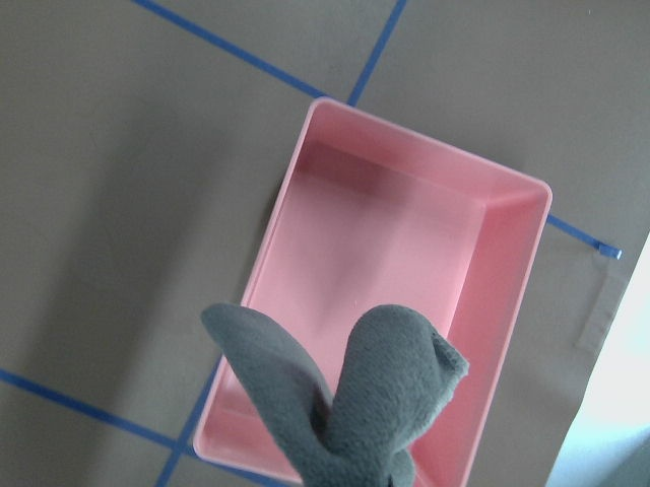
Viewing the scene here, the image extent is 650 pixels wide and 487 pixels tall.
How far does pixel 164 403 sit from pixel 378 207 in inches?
11.95

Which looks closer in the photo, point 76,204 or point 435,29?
point 76,204

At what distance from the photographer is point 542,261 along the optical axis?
0.55 metres

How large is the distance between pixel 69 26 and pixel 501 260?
0.50 meters

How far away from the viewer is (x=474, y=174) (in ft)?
1.54

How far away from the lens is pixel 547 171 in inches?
21.88

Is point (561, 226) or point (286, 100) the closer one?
point (286, 100)

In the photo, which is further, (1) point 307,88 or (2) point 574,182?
(2) point 574,182

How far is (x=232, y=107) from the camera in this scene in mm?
497

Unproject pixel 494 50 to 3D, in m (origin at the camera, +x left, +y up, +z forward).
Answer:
(-0.196, 0.224, 0.548)

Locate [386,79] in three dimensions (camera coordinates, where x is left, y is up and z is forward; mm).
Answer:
(-67, 182, 526)

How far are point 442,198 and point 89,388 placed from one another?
42.0 cm

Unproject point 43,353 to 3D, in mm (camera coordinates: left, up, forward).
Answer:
(277, -110, 459)

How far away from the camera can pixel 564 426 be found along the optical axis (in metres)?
0.55

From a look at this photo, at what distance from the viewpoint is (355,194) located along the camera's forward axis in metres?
0.52

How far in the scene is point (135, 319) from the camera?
1.558ft

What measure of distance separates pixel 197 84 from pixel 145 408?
1.105 ft

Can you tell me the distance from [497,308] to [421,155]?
168mm

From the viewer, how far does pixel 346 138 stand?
1.566 ft

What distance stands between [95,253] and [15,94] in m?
0.17

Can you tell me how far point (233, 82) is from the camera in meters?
0.50
